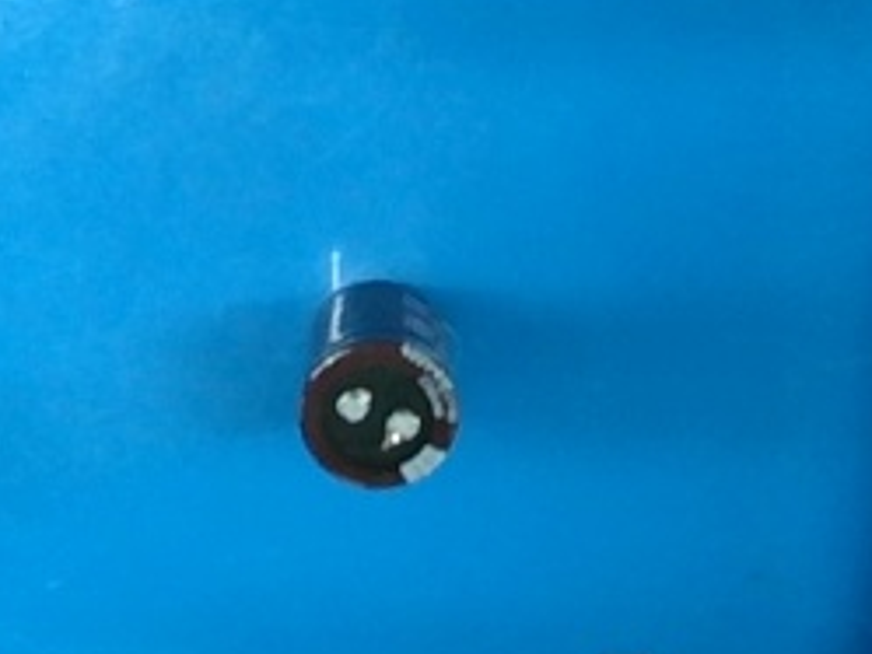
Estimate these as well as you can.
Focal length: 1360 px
Width across the capacitor, please. I need it in mm. Roughly is fine. Reply in plain English. Answer: Just about 28 mm.
